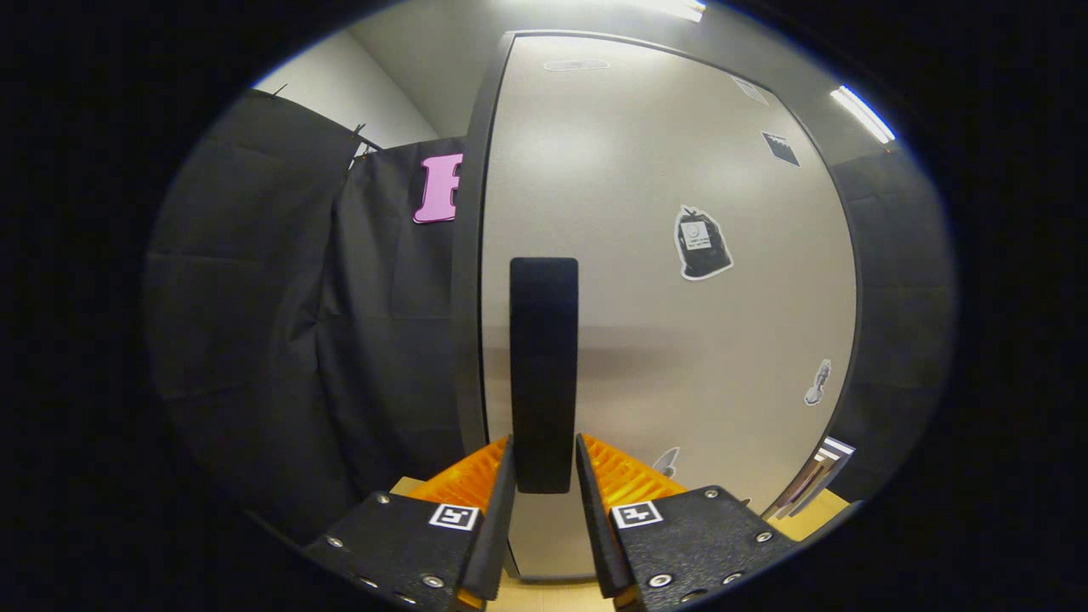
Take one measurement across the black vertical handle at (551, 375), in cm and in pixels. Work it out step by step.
Actual span ≈ 2.6 cm
Edge pixels: (511, 375), (575, 375)
Span in the image = 575 - 511 = 64 px
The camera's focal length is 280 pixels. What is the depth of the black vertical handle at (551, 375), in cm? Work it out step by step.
Distance from the camera = focal length · actual span / span in the image = 280 · 2.6 / 64 = 11.4 cm
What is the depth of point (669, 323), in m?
0.133
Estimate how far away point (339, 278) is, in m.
0.634
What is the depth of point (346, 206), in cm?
65.7
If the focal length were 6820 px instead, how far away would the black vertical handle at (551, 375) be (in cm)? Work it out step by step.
Distance from the camera = focal length · actual span / span in the image = 6820 · 2.6 / 64 = 277.1 cm
